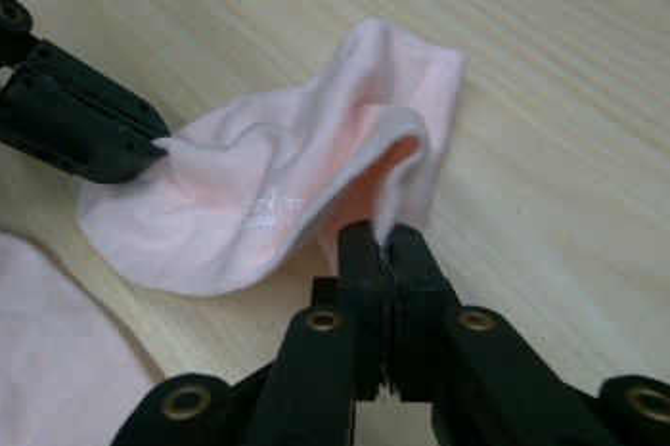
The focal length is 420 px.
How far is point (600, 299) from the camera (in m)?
0.119
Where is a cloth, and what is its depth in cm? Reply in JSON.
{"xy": [311, 157], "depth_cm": 9.8}
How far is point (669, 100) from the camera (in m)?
0.143
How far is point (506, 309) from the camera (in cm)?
12.0
